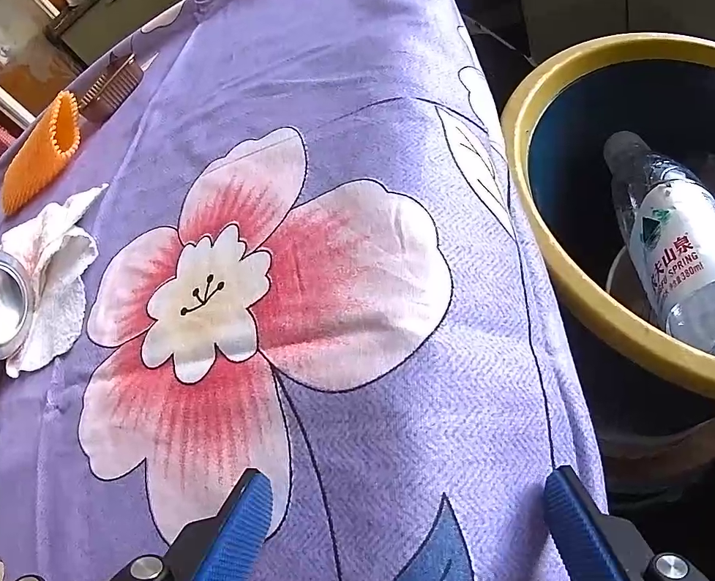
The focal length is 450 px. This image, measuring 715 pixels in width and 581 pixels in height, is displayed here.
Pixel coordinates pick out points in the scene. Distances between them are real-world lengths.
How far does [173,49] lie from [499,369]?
404 millimetres

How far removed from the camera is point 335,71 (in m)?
0.20

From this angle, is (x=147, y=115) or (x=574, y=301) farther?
(x=147, y=115)

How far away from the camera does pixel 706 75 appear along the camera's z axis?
0.649 feet

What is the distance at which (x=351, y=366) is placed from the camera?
0.12m

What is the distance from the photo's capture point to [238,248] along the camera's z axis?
17.0 cm

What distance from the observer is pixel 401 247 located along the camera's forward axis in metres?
0.14

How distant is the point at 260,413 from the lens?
0.429 feet

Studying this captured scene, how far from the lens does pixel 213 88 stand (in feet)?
0.84

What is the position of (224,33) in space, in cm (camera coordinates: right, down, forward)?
(-10.9, -20.8, 30.8)

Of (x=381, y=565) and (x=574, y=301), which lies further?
(x=574, y=301)

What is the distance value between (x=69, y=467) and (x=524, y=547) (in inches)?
7.32

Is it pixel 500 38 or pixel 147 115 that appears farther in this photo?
pixel 500 38

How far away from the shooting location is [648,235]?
0.20 meters

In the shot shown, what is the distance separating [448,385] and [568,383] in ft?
0.14

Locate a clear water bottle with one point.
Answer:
(691, 263)

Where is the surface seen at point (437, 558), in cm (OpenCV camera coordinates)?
(1.8, 6.3, 9.2)

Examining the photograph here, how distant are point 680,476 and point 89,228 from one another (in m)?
0.57
